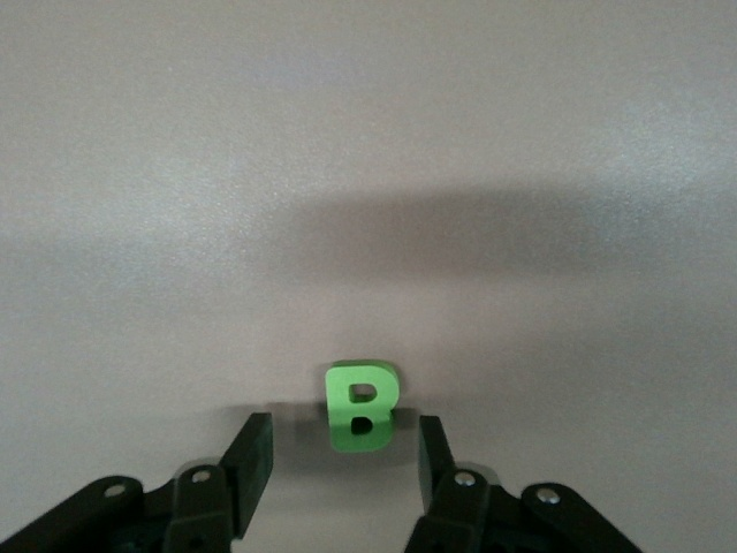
Prompt: Check whether the point at (256, 328) lies at a greater depth than the point at (107, 537). (yes/no)
Response: Yes.

Prompt: distance from camera to the point at (120, 396)?
Response: 16.1 cm.

Prompt: Find the distance between the point at (450, 194) and the camera.
Response: 15.0 cm.

Prompt: Can you tell how far the point at (410, 295) is from the camera?
Response: 15.5 cm.

Prompt: How far off is the point at (245, 350) from whoever took this picture?
Response: 15.9 cm.

Prompt: Estimate depth: the point at (249, 416).
Response: 16.2 cm.

Prompt: How far from the point at (245, 350) is the point at (120, 396)?
Response: 5.0 cm.

